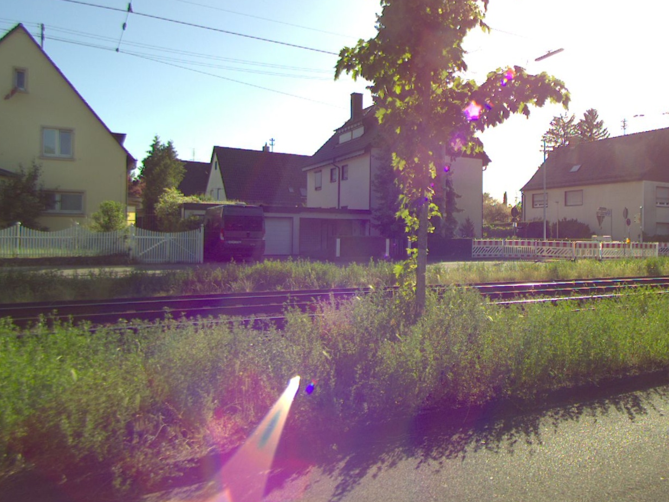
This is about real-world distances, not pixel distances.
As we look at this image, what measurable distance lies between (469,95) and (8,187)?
24.6m

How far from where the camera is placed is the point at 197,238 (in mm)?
23783

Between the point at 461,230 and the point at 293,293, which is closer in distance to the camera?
the point at 293,293

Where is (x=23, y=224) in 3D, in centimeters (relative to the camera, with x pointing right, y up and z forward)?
(-1317, 114, 2475)

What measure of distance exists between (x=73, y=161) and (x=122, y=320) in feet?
67.7

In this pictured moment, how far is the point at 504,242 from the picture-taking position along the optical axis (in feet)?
97.8

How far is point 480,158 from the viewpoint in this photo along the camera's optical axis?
36.9 metres

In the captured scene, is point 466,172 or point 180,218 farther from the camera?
point 466,172

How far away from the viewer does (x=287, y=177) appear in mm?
57013

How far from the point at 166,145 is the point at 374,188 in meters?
14.8

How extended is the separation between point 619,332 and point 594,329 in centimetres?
30

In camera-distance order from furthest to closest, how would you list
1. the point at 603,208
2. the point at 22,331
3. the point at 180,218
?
the point at 603,208, the point at 180,218, the point at 22,331

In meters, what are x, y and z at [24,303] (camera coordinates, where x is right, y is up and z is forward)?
(-5.77, -0.93, 10.97)

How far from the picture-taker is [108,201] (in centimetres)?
2785

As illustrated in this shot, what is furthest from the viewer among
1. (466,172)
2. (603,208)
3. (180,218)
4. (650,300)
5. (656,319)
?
(603,208)

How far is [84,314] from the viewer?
10.5m

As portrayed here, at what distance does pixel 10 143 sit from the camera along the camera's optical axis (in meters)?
26.2

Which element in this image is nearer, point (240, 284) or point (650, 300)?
point (650, 300)

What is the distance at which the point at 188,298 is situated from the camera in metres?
12.0

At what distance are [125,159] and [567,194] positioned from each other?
4124 centimetres

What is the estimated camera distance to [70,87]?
2688cm

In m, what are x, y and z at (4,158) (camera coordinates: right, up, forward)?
(-14.78, 4.09, 26.19)

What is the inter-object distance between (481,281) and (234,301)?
725cm
